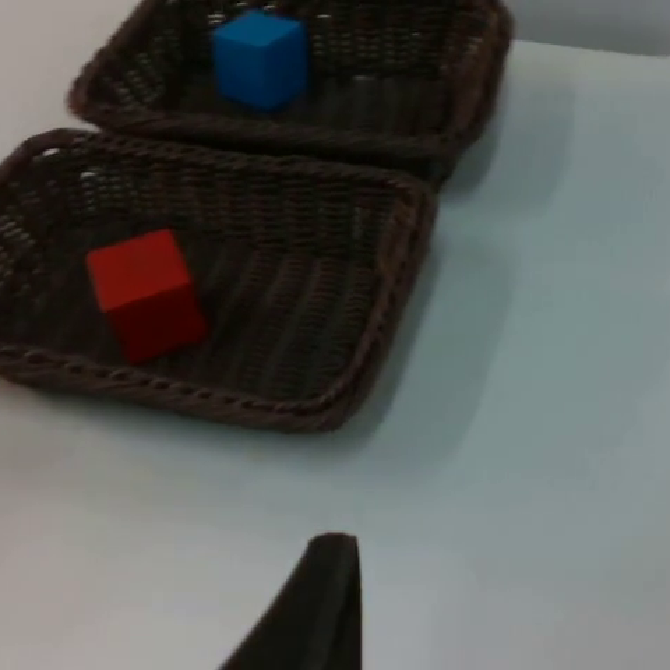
Could a parallel gripper set to 100 mm close around the red cube seen at [145, 293]?
Answer:
Yep
Tell me the distance from the viewpoint to the red cube seen at [145, 293]. Tell me briefly.
Answer:
Roughly 471 mm from the viewpoint.
